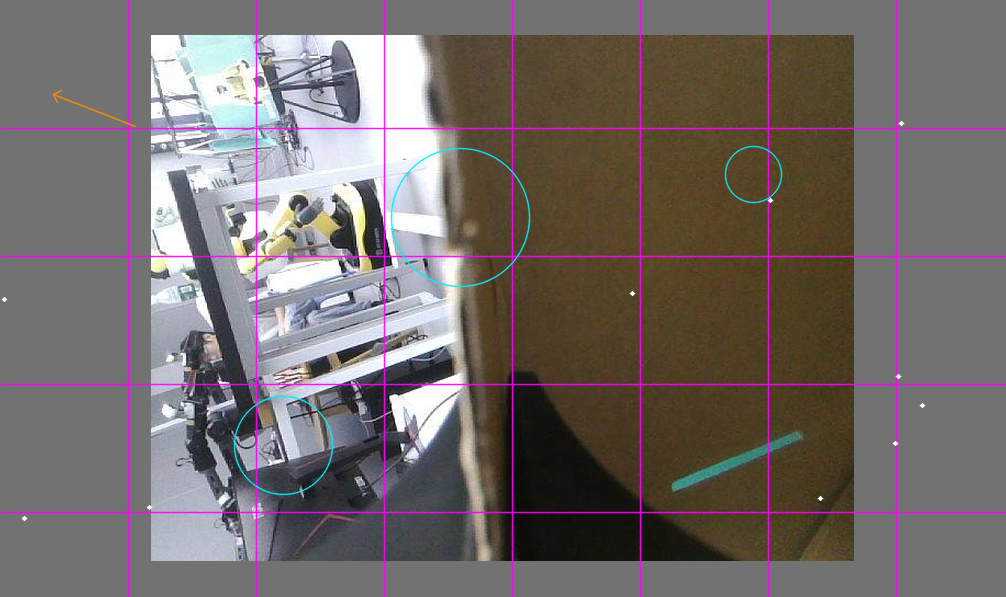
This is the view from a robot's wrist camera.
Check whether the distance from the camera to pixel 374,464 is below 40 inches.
no
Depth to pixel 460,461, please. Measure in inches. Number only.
3.2
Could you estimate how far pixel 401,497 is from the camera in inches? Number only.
2.8
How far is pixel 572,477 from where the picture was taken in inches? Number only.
3.0
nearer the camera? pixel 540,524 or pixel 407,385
pixel 540,524
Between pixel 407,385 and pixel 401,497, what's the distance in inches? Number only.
86.2
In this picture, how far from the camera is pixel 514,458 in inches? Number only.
3.7
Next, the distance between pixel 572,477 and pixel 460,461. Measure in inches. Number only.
0.7
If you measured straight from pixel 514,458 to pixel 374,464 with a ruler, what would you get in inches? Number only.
63.2
